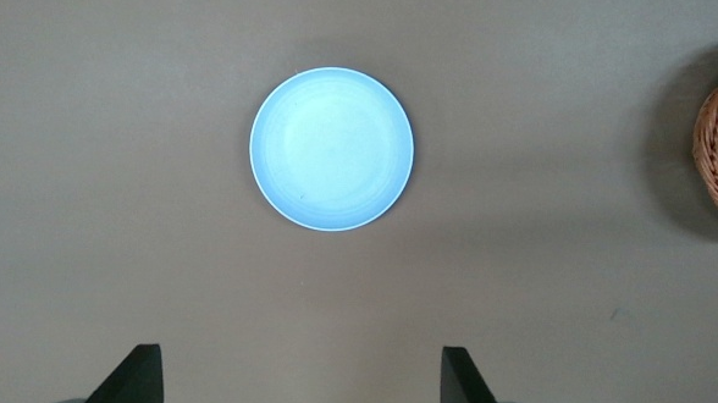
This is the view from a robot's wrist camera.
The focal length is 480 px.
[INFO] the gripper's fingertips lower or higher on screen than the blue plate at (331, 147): lower
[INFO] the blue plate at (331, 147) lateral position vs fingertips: 1 centimetre right
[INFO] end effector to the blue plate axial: 44 centimetres
